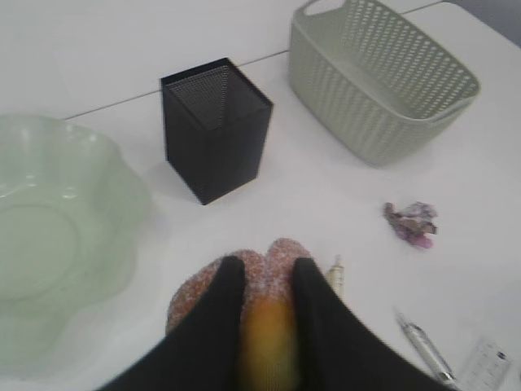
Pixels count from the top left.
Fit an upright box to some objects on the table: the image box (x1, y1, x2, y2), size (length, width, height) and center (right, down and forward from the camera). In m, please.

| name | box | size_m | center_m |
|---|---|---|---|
| purple crumpled object | [384, 202, 437, 248] | [0.047, 0.045, 0.026] | [0.154, 0.029, 0.416] |
| black mesh pen holder | [161, 59, 273, 204] | [0.081, 0.076, 0.106] | [-0.046, -0.057, 0.384] |

